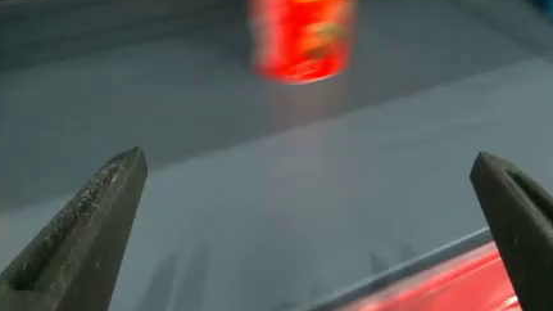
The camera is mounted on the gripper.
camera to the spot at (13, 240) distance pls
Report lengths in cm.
19.3 cm

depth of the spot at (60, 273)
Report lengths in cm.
7.9 cm

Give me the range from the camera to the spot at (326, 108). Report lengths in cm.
26.2 cm

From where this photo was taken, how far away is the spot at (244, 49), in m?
0.317 m

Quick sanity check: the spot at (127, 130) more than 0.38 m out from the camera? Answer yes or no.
no

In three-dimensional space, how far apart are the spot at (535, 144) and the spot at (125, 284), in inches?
9.2 in

